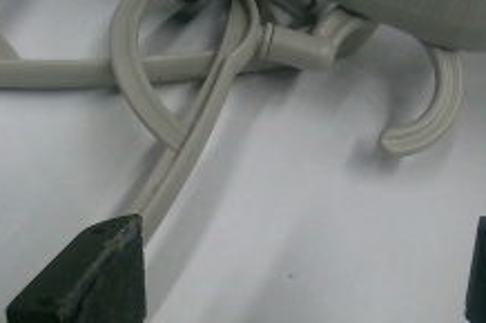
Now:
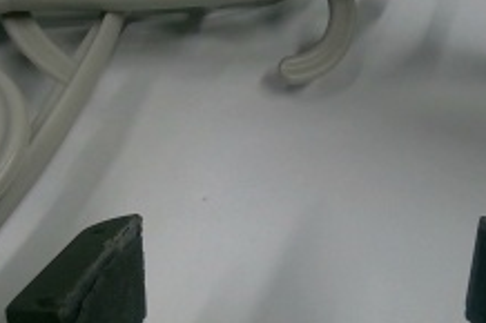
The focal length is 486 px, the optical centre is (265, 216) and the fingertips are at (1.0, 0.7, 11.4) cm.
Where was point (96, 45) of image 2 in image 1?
[207, 113]
